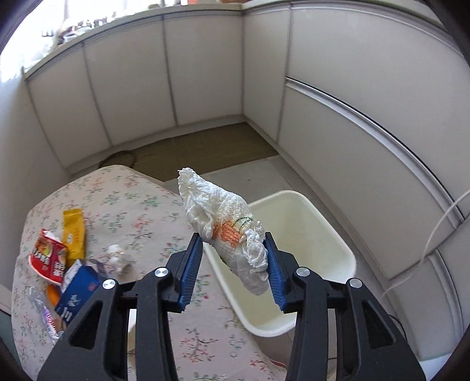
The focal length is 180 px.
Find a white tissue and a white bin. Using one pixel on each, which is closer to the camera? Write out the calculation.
White tissue: at (219, 214), depth ≈ 11.3 cm
White bin: at (301, 232), depth ≈ 38.3 cm
Comparison: 11.3 < 38.3
Answer: white tissue
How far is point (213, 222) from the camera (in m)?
0.111
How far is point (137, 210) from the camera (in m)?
0.335
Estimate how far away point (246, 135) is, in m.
1.000
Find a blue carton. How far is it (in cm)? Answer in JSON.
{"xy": [85, 275], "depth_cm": 17.3}
